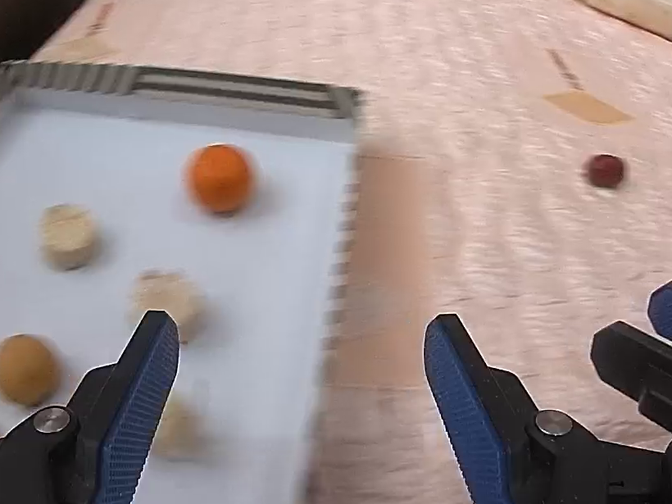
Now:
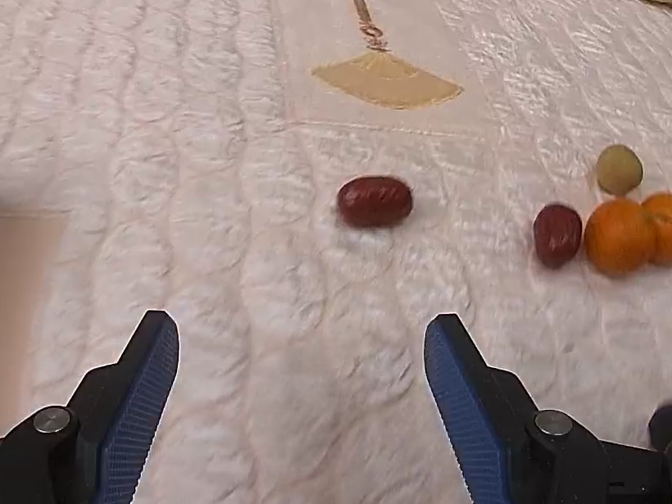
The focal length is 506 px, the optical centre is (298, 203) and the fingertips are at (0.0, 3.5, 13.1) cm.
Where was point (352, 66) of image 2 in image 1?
[565, 97]
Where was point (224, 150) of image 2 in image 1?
[508, 135]
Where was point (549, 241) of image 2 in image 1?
out of view
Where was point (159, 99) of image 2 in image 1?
[455, 99]
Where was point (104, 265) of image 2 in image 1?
[458, 192]
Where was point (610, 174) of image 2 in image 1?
out of view
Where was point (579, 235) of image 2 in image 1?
out of view
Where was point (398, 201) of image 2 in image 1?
[618, 172]
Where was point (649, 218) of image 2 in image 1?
out of view
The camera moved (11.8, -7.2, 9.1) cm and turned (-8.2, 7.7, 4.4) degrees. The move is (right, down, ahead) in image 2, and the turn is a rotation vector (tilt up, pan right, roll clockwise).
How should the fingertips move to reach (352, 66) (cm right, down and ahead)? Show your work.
In image 1: (565, 97)
Lens distortion: too large to triangulate
Estimated depth ≈ 25.0 cm
Right of the camera ≈ 2.8 cm
Down from the camera ≈ -7.0 cm
From the fingertips = (right, down, depth) - fingertips = (2.8, -7.0, 25.0) - (0.0, 3.5, 13.1) = (2.8, -10.5, 11.9) cm
Would closing now pinch that exact spot? no
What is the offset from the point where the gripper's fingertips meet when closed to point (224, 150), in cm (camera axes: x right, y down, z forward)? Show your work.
In image 1: (508, 135)
Lens distortion: too large to triangulate
Estimated depth ≈ 21.0 cm
Right of the camera = (x - centre x) · depth / focal length = (224 - 298) · 21.0 / 506 = -3.1 cm
Down from the camera = (y - centre y) · depth / focal length = (150 - 203) · 21.0 / 506 = -2.2 cm
From the fingertips = (right, down, depth) - fingertips = (-3.1, -2.2, 21.0) - (0.0, 3.5, 13.1) = (-3.1, -5.7, 7.9) cm
Would closing now pinch that exact spot? no
